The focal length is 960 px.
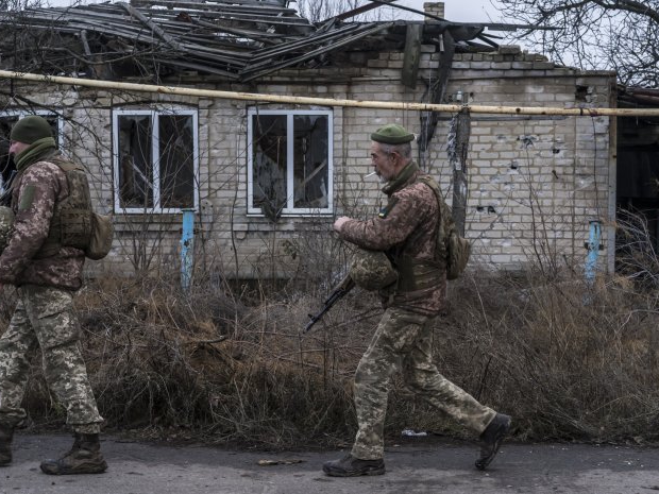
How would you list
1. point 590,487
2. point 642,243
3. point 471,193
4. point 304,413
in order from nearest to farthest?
point 590,487, point 304,413, point 642,243, point 471,193

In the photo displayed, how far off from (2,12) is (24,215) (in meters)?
5.30

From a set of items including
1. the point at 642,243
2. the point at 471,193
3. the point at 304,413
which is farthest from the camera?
the point at 471,193

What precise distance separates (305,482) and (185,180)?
802 cm

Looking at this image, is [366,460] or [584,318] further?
[584,318]

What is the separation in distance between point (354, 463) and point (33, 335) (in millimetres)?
1809

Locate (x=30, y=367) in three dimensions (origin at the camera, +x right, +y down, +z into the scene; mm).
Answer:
(-1602, 644, 5177)

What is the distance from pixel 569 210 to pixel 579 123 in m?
1.12

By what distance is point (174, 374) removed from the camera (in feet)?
19.3

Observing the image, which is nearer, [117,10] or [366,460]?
[366,460]

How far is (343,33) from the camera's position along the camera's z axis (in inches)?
458

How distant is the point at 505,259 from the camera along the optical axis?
12.0 m

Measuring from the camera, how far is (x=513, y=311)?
6.66 meters

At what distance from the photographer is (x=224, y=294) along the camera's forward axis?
7.04m

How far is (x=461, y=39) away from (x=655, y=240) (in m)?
3.89

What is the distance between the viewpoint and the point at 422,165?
1170 centimetres

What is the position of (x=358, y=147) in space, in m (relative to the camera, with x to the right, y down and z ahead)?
(0.37, -1.27, 12.15)

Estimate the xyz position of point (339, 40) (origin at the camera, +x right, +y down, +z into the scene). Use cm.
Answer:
(12, -248, 1152)

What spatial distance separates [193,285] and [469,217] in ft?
18.7

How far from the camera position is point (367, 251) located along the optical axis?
4.84 m

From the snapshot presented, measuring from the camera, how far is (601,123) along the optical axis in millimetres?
11775

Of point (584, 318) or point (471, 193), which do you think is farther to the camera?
point (471, 193)

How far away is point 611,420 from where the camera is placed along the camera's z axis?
5.65m
